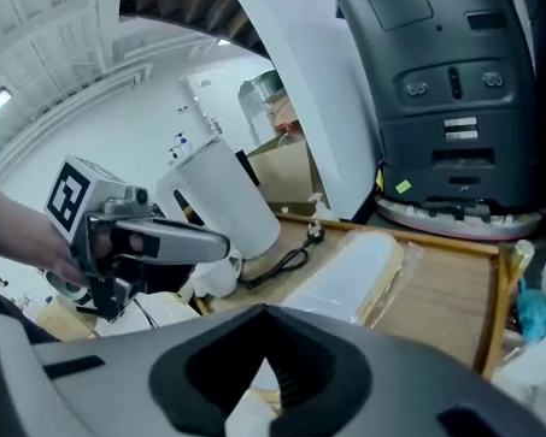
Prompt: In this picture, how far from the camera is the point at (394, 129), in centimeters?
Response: 51.5 cm.

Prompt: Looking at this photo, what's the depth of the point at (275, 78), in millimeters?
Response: 1501 mm.

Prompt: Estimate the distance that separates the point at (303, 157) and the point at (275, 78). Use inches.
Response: 52.9 in.

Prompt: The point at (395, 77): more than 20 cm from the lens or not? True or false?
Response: True.

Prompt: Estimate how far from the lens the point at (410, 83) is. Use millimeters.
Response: 388 mm.

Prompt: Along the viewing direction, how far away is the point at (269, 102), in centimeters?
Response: 122.0 cm.

